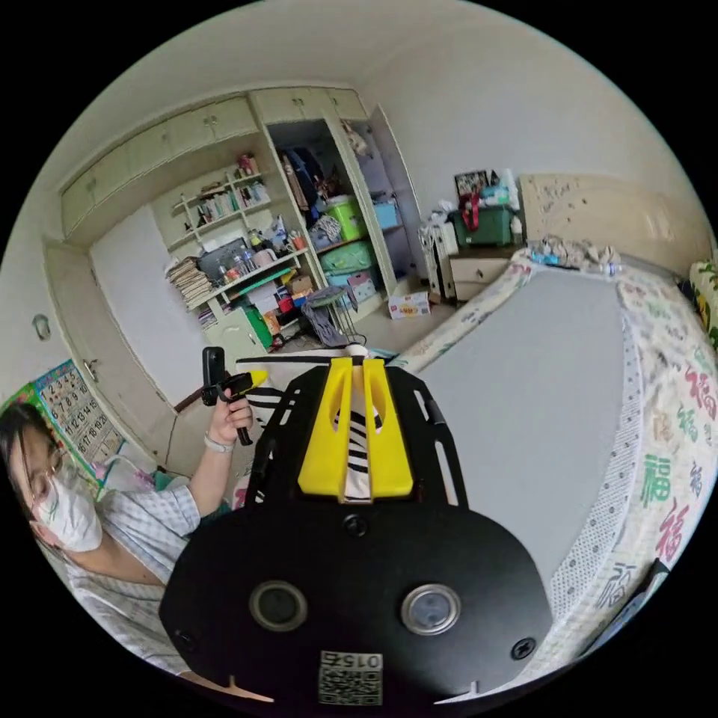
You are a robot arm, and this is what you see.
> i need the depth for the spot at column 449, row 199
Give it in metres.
1.85 metres
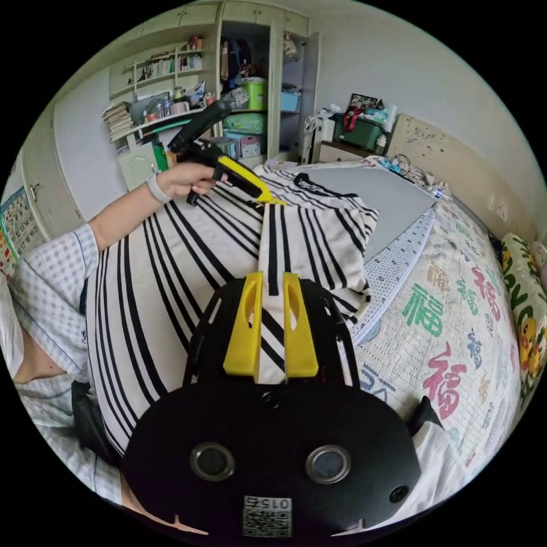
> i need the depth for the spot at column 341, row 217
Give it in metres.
0.38 metres
